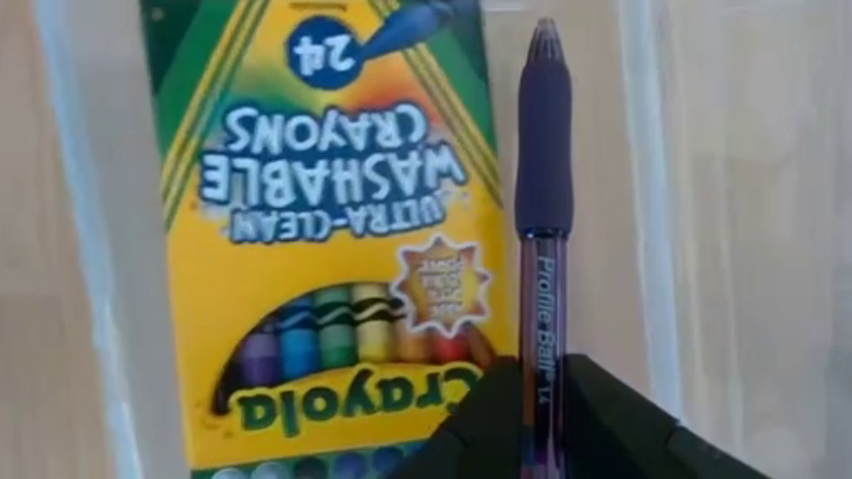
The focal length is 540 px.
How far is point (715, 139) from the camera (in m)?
0.183
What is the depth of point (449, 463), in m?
0.066
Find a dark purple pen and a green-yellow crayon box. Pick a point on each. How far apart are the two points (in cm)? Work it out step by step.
Dark purple pen: pixel (544, 111), depth ≈ 10.7 cm
Green-yellow crayon box: pixel (322, 101), depth ≈ 11.3 cm
Gap in the image plane ≈ 4.6 cm
Depth gap = 11.3 - 10.7 = 0.6 cm
Total distance = √(gap in the image plane² + depth gap²) = √(4.6² + 0.6²) = 4.6 cm
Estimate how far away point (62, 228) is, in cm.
13.2
